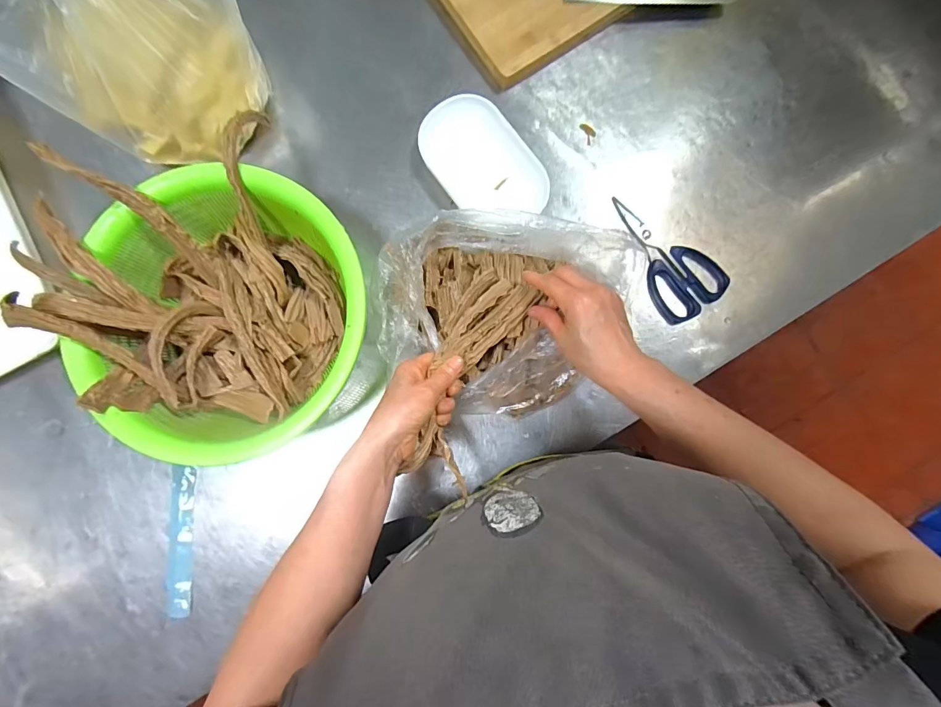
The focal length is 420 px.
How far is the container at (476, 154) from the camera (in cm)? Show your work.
Endpoints: (447, 98), (540, 213)
Actual span ~ 17.5 cm
Span in the image = sqrt((540 - 447)**2 + (213 - 98)**2) = 148 px
Distance = focal length * actual span / span in the image = 420 * 17.5 / 148 = 49.7 cm
